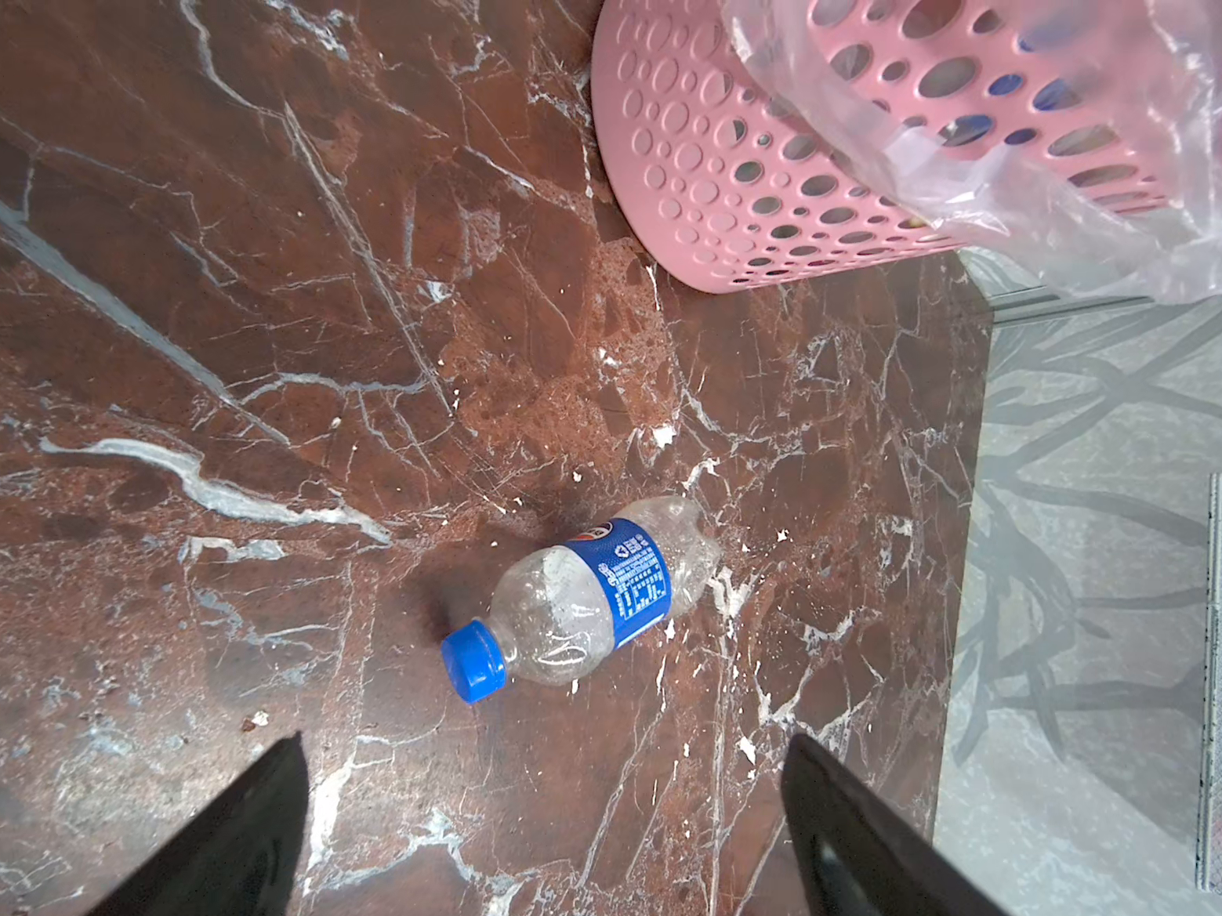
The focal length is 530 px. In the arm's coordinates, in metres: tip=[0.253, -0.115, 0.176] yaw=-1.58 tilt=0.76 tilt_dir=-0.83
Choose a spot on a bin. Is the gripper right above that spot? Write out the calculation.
Bin: pixel (713, 163)
Spot straight below the gripper: (315, 602)
Gap right in the picture ~ 0.164 m
Gap up in the picture ~ 0.196 m
Picture right, in the arm's axes = (cos(yaw), sin(yaw)) = (cos(-1.58), sin(-1.58)) = (-0.009, -1.000)
Picture up, in the arm's axes = (-sin(yaw), cos(yaw)) = (1.000, -0.009)
Move = gap right * picture right + gap up * picture up = 0.164 * (-0.009, -1.000) + 0.196 * (1.000, -0.009) = (0.195, -0.166) m
Goal = tip + move = (0.253, -0.115) + (0.195, -0.166) = (0.448, -0.281) m
Length of the move = sqrt(0.195**2 + (-0.166)**2) = 0.256 m
Lined up (within 0.02 m)? 0.256 >= 0.02, so no
